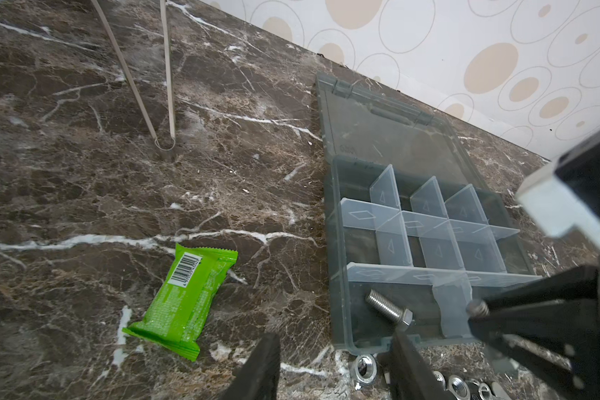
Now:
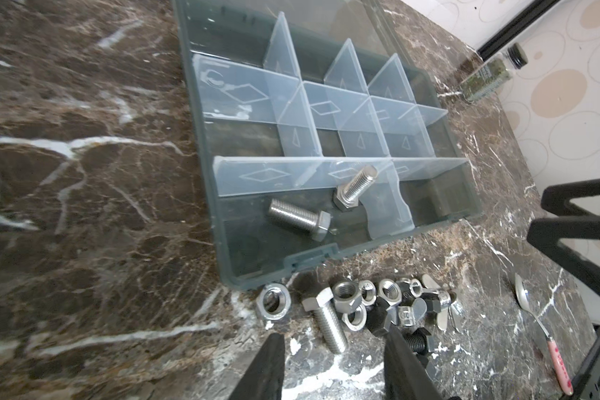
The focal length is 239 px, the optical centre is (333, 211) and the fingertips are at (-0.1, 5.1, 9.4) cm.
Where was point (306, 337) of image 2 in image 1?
out of view
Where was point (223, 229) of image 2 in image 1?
[348, 308]
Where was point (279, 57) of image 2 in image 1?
[384, 189]
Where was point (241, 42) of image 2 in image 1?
[358, 175]
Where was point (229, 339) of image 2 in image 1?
[331, 388]
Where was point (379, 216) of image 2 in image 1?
[451, 315]
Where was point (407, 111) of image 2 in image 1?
[480, 229]
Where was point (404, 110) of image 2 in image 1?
[477, 228]
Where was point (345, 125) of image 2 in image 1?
[425, 234]
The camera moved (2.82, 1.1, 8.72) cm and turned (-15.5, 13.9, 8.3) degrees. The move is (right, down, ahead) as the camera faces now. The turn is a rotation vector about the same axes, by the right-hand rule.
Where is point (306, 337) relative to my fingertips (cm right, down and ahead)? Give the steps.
Match in image 1: out of view, so can't triangulate
Depth ≈ 18.8 cm
Right of the camera ≈ -2.1 cm
Down from the camera ≈ 9.2 cm
From the fingertips = (right, down, depth) - fingertips = (-2.1, 9.2, 18.8) - (-0.1, 5.1, 9.4) = (-2.0, 4.1, 9.4) cm
Would the fingertips close on that exact spot? no
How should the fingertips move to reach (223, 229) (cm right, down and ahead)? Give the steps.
Match in image 1: (348, 308)
Lens distortion: small
Without the rotation = (348, 308) rotated by (15.5, -13.9, -8.3) degrees = (299, 240)
Disparity in x = 299 - 223 = 76 px
Pixels from centre = 299 - 333 = -34 px
Depth = (focal length * move right - pixels from centre * move ahead) / disparity = (239 * 2.82 - (-34) * 8.72) / 76 = (673.98 - (-296.48)) / 76 = 970.46 / 76 = 12.8 cm
Right of the camera = (x - centre x) * depth / focal length = (223 - 333) * 12.8 / 239 = -5.9 cm
Down from the camera = (y - centre y) * depth / focal length = (229 - 211) * 12.8 / 239 = 1.0 cm
From the fingertips = (right, down, depth) - fingertips = (-5.9, 1.0, 12.8) - (-0.1, 5.1, 9.4) = (-5.8, -4.1, 3.4) cm
Would the fingertips close on that exact spot? no
